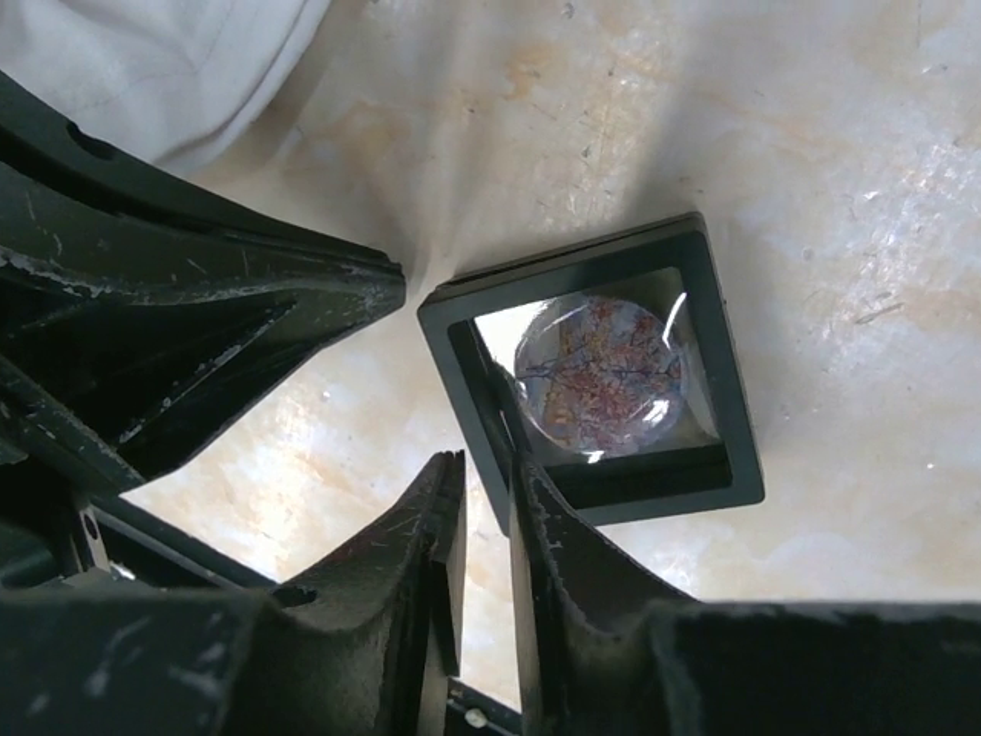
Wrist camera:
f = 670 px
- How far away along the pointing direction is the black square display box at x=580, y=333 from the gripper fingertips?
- about 3.1 centimetres
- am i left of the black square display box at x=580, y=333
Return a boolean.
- true
